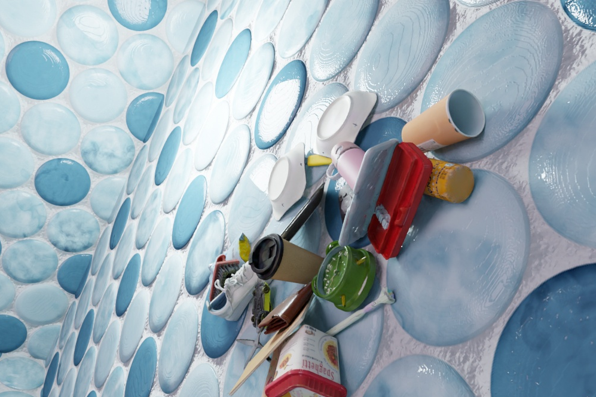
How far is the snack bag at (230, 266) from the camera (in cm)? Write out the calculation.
Edges: (250, 244), (209, 293)
True size across the view ≈ 16.9 cm
Apparent size = sqrt((250 - 209)^2 + (293 - 244)^2) = 64 px
Focal length ≈ 550 px
Distance from the camera = focal length * true size / apparent size = 550 * 16.9 / 64 = 145.2 cm
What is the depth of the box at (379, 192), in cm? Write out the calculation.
Edges: (411, 143), (378, 253)
True size across the view ≈ 18.5 cm
Apparent size = sqrt((411 - 378)^2 + (253 - 143)^2) = 115 px
Distance from the camera = focal length * true size / apparent size = 550 * 18.5 / 115 = 88.5 cm
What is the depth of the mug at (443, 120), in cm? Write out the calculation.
Edges: (403, 141), (472, 94)
True size across the view ≈ 13.6 cm
Apparent size = sqrt((472 - 403)^2 + (141 - 94)^2) = 83 px
Distance from the camera = focal length * true size / apparent size = 550 * 13.6 / 83 = 90.1 cm
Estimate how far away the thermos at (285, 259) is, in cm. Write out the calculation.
Edges: (253, 248), (312, 279)
True size across the view ≈ 13.1 cm
Apparent size = sqrt((312 - 253)^2 + (279 - 248)^2) = 67 px
Distance from the camera = focal length * true size / apparent size = 550 * 13.1 / 67 = 107.5 cm
